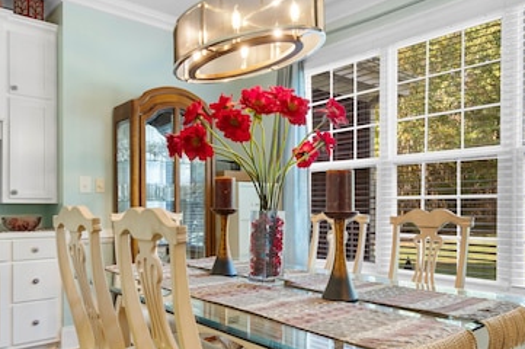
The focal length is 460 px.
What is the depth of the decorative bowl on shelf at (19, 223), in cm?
345.3
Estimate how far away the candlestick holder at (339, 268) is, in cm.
166.3
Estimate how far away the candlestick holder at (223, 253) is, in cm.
216.1
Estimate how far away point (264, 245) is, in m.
1.99
